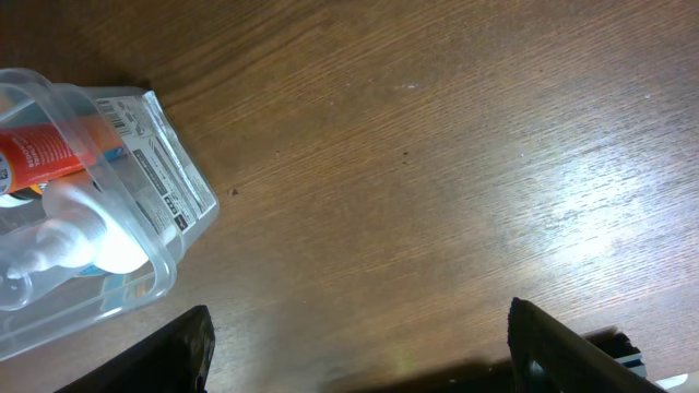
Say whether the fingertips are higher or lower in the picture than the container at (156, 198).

Lower.

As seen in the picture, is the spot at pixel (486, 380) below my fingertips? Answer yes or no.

Yes.

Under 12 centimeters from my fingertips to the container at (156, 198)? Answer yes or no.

No.

